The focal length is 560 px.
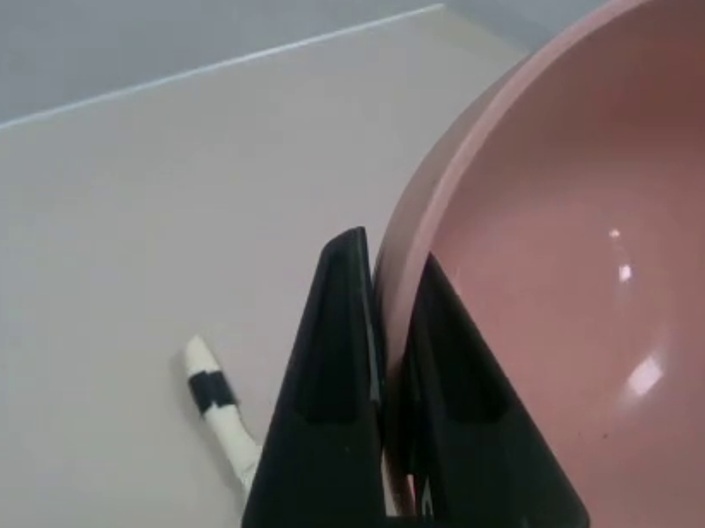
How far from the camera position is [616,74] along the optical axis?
0.123 m

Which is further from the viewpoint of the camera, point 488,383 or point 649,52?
point 649,52

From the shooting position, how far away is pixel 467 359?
8.3cm

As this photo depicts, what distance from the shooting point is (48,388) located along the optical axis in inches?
13.46

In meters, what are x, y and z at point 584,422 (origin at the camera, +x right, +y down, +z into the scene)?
(0.064, 0.044, 0.154)

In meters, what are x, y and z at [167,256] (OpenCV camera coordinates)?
(-0.147, -0.006, 0.434)

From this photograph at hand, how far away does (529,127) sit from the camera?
126 millimetres

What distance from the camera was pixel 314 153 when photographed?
56.1cm

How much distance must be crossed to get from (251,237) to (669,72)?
0.373m

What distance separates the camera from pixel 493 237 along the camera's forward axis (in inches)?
5.61

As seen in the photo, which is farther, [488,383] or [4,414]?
[4,414]

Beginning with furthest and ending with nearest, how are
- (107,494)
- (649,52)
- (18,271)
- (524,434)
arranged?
(18,271) > (107,494) > (649,52) > (524,434)

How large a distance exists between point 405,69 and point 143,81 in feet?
1.028

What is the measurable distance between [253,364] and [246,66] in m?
0.390

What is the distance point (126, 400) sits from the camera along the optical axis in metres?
0.344

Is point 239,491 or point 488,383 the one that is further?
point 239,491

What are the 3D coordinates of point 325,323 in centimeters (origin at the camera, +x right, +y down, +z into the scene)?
(-0.5, 0.9, 8.8)

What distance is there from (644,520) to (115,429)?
0.952 ft

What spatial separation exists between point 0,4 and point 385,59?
416mm

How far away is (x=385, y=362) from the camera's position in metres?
0.087

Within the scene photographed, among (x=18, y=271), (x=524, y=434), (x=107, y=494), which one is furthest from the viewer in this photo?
(x=18, y=271)

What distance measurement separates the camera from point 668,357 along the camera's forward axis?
0.159m

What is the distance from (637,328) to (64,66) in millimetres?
534
